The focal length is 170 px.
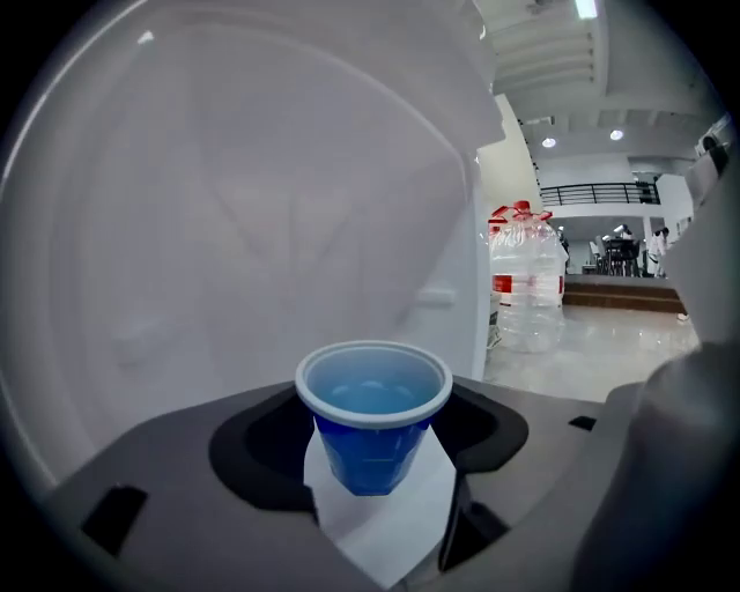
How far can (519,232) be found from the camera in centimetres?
43.9

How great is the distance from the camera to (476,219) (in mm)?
139

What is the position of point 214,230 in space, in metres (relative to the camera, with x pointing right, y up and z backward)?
(-0.154, 0.063, -0.131)

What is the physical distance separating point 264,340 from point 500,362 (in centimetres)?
54.0

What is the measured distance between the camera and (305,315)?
19.7cm

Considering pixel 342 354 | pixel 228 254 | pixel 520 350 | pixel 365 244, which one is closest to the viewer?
pixel 342 354

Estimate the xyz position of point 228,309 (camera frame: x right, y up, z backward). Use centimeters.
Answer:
(-14.4, -1.4, -14.6)

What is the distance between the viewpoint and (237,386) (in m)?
0.151

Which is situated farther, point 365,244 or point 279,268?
point 365,244

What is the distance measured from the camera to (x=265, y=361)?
0.556 ft

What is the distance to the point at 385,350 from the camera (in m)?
0.088

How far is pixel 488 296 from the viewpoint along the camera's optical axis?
158mm

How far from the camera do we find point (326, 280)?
8.17 inches

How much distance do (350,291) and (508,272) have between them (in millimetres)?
524

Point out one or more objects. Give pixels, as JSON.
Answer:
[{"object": "cup", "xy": [374, 417]}]

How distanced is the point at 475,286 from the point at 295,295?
0.614 feet

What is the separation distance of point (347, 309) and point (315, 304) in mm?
42

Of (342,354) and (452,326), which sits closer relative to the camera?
(342,354)
